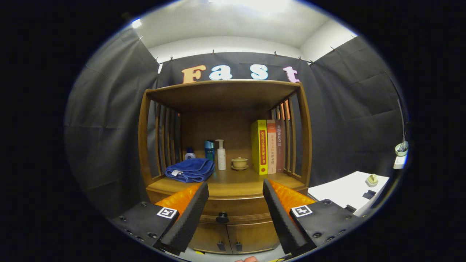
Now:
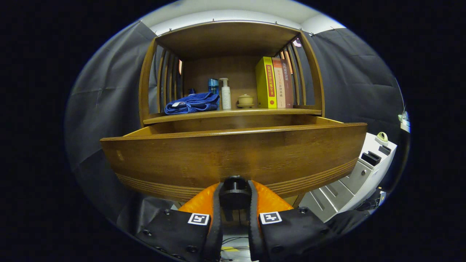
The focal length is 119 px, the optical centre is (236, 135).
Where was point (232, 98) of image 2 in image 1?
[227, 160]
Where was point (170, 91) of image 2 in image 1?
[168, 150]
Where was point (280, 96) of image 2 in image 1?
[272, 163]
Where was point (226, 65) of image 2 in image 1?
[223, 122]
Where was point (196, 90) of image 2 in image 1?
[193, 148]
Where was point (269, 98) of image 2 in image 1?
[261, 166]
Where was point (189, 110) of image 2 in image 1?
[187, 181]
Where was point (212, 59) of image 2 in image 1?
[209, 114]
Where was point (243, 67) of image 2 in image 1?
[239, 124]
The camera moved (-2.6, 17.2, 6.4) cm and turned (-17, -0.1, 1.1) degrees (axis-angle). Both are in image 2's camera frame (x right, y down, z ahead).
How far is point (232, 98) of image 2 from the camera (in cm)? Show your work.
Match in image 1: (227, 160)
Lens distortion: too large to triangulate
Depth by eye ≈ 60.4 cm
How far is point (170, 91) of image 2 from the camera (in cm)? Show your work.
Match in image 1: (168, 150)
Lens distortion: too large to triangulate
Depth by eye ≈ 44.8 cm
